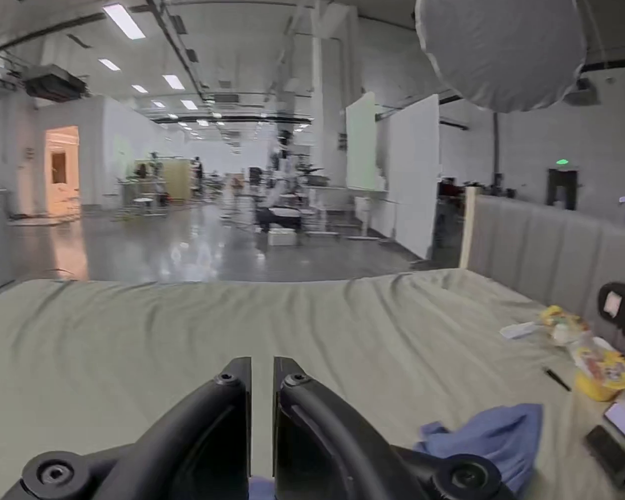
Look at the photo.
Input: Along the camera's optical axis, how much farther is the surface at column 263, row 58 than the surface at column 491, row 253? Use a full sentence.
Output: The difference in camera distance, the surface at column 263, row 58 minus the surface at column 491, row 253, is 5.24m.
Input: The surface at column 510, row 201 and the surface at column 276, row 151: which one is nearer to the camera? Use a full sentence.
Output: Between the surface at column 276, row 151 and the surface at column 510, row 201, the nearer to the camera turns out to be the surface at column 510, row 201.
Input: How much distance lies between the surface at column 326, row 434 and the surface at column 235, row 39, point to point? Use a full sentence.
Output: The distance of the surface at column 326, row 434 from the surface at column 235, row 39 is about 7.84m.
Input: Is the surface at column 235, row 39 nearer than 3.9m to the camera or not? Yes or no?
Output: no
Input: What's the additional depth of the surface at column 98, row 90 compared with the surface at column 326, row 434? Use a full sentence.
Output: From the camera, the surface at column 98, row 90 is more distant than the surface at column 326, row 434 by 5.00m.
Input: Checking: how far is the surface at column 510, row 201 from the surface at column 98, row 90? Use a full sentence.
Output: The estimated distance from the surface at column 98, row 90 to the surface at column 510, row 201 is 8.42m.
